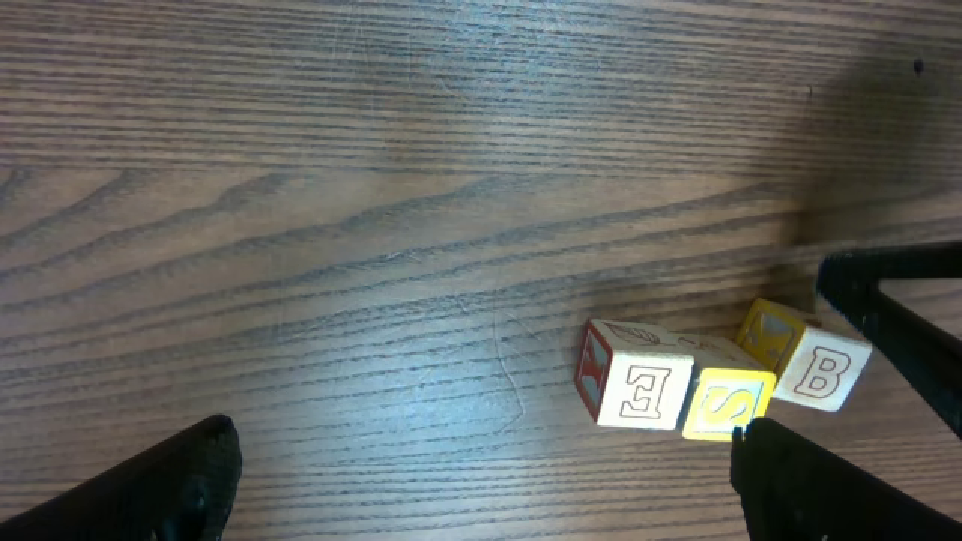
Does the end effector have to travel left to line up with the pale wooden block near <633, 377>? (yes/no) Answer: no
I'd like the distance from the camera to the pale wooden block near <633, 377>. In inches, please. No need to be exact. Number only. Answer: 7
